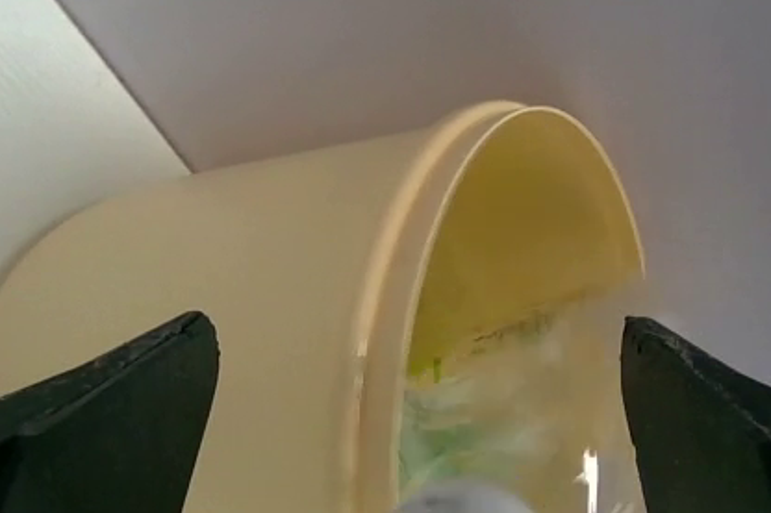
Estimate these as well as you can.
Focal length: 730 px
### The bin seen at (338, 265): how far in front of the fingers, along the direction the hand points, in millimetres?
42 mm

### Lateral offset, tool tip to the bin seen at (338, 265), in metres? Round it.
left: 0.02 m

